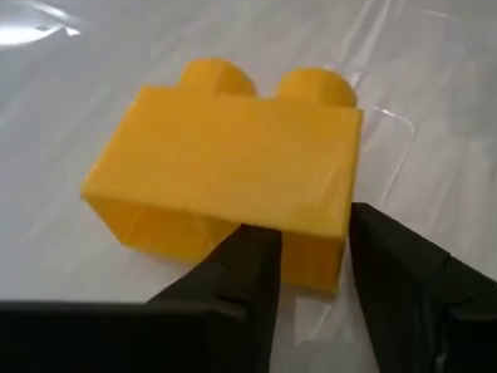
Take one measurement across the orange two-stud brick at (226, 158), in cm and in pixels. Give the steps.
Actual size ≈ 6.2 cm
Endpoints: (115, 131), (353, 189)
Apparent size = √((353 − 115)² + (189 − 131)²) = 245 px
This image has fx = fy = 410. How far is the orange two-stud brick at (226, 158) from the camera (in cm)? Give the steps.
Depth = focal length × actual size / apparent size = 410 × 6.2 / 245 = 10.4 cm
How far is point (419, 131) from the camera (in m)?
0.140
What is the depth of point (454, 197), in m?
0.128
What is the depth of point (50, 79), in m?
0.171
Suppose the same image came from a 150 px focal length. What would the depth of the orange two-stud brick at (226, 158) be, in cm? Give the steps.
Depth = focal length × actual size / apparent size = 150 × 6.2 / 245 = 3.8 cm
